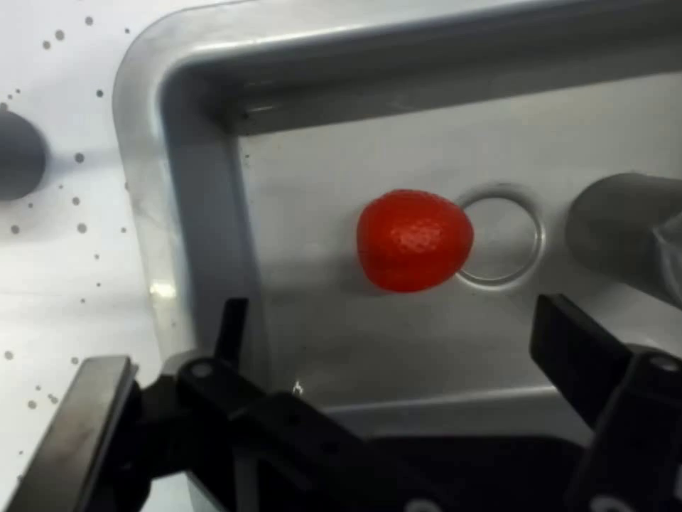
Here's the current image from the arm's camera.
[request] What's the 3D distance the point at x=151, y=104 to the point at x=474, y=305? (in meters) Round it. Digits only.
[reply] 0.16
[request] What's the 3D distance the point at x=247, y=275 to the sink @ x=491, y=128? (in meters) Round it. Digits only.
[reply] 0.12
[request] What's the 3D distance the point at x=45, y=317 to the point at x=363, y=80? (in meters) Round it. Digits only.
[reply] 0.14
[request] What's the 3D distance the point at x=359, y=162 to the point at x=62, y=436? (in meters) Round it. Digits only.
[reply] 0.16
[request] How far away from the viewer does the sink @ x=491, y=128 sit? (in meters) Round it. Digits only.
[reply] 0.22
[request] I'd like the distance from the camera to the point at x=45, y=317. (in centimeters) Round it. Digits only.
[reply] 17
